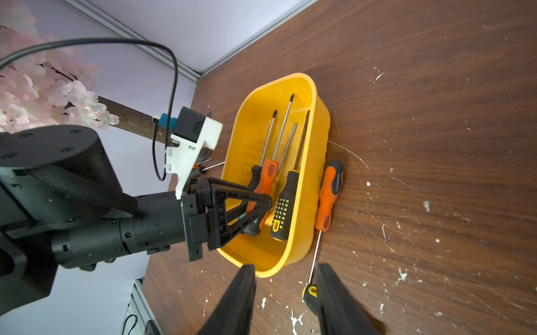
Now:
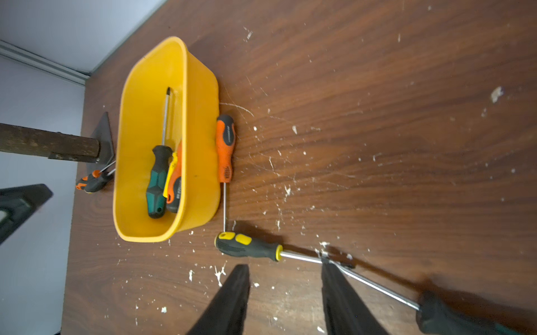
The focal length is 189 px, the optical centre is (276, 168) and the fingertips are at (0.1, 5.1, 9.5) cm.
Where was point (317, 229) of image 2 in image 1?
out of view
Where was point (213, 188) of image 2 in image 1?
[309, 233]
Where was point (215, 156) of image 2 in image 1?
[317, 199]
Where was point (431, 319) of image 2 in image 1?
out of view
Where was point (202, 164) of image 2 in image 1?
[306, 208]
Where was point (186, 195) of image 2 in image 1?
[292, 242]
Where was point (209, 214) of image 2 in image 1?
[299, 256]
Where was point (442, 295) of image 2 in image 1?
out of view
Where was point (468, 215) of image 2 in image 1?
out of view
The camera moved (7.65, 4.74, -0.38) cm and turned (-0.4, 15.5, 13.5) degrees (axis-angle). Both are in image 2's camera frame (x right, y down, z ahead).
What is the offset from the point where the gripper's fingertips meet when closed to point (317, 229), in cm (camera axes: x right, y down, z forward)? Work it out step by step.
Same point in image 1: out of view, so can't triangulate
Depth ≈ 19.7 cm
Right of the camera ≈ 4.2 cm
Down from the camera ≈ 6.0 cm
From the fingertips = (right, down, depth) - fingertips = (4.2, 6.0, 19.7) - (0.1, 5.1, 9.5) = (4.1, 0.9, 10.2) cm
Would the fingertips close on that exact spot? no
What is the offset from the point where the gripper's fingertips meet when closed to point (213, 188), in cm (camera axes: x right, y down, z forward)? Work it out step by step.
Same point in image 1: (309, 233)
Lens distortion: small
Without the rotation = (309, 233) rotated by (0.4, -15.5, -13.5) degrees = (272, 227)
Disparity in x = 272 - 213 = 59 px
Pixels from centre = 272 - 276 = -4 px
Depth = (focal length * move right - pixels from centre * move ahead) / disparity = (189 * 7.65 - (-4) * (-0.38)) / 59 = (1445.85 - 1.52) / 59 = 1444.33 / 59 = 24.5 cm
Right of the camera ≈ -8.3 cm
Down from the camera ≈ 2.4 cm
From the fingertips = (right, down, depth) - fingertips = (-8.3, 2.4, 24.5) - (0.1, 5.1, 9.5) = (-8.4, -2.7, 15.0) cm
Would the fingertips close on that exact spot? no
